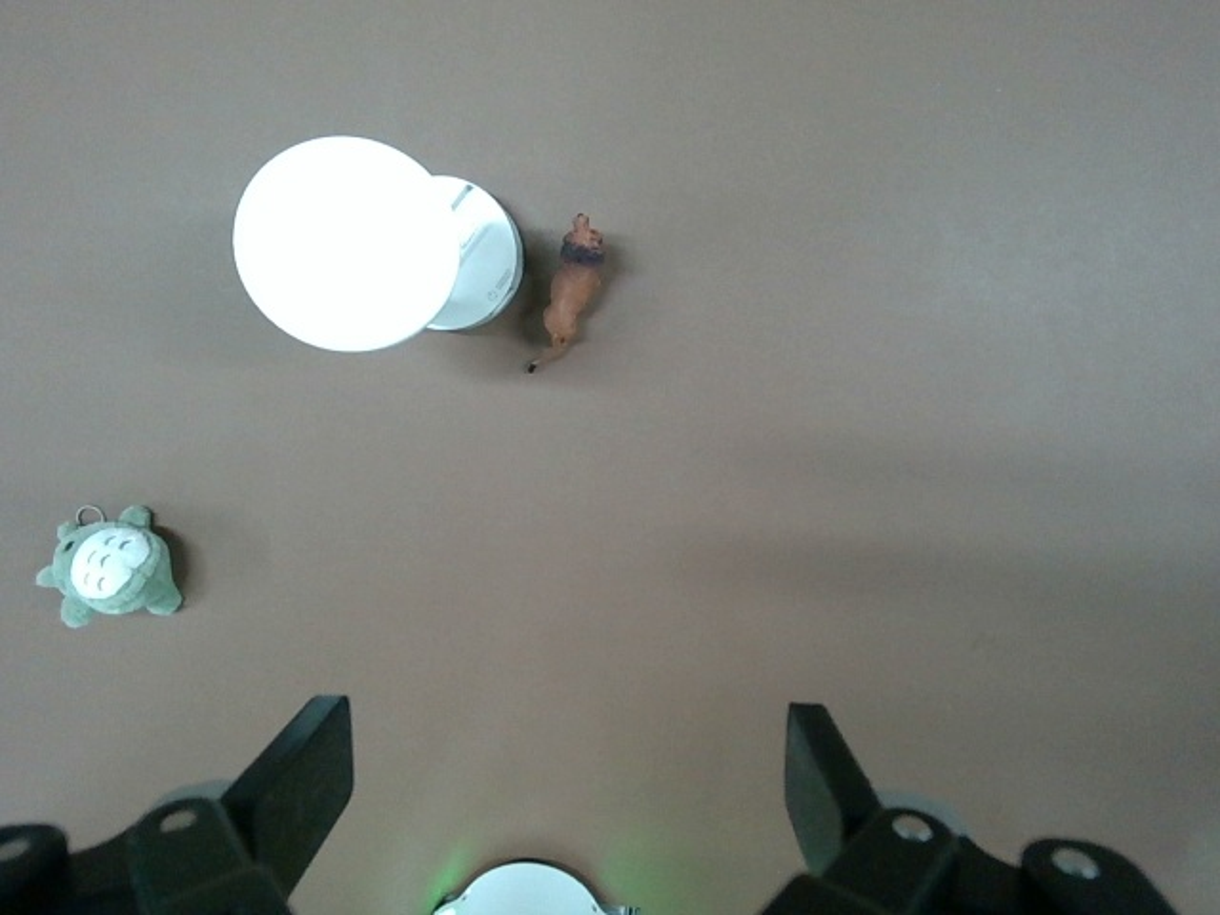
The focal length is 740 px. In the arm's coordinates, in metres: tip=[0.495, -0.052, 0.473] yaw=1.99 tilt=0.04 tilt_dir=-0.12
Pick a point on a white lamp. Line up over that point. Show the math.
White lamp: pixel (363, 252)
Going straight down, the gripper lands at: (616, 468)
Gap right in the picture ≈ -0.127 m
Gap up in the picture ≈ 0.150 m
Picture right, in the arm's axes = (cos(yaw), sin(yaw)) = (cos(1.99), sin(1.99)) = (-0.407, 0.913)
Picture up, in the arm's axes = (-sin(yaw), cos(yaw)) = (-0.913, -0.407)
Move = gap right × picture right + gap up × picture up = -0.127 × (-0.407, 0.913) + 0.150 × (-0.913, -0.407) = (-0.085, -0.177) m
New position = tip + move = (0.495, -0.052) + (-0.085, -0.177) = (0.410, -0.229) m
Distance to move = √((-0.085)² + (-0.177)²) = 0.196 m
Lined up before the move (within 0.02 m)? 0.196 ≥ 0.02, so no
